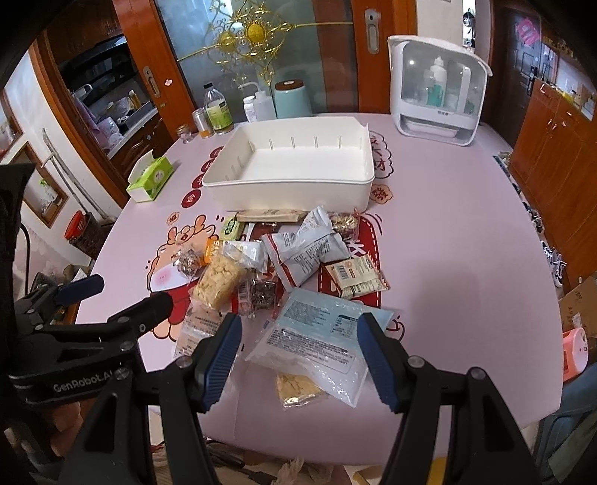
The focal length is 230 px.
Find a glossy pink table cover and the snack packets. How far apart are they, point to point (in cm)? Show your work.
Glossy pink table cover: at (448, 261), depth ≈ 32.2 cm
Snack packets: at (310, 254), depth ≈ 32.4 cm
Gap across the image ≈ 23.3 cm
Depth gap = 32.4 - 32.2 = 0.2 cm
Total distance = √(gap across the image² + depth gap²) = √(23.3² + 0.2²) = 23.3 cm
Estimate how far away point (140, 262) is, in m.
0.42
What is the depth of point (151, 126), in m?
1.27
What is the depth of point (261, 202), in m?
0.40
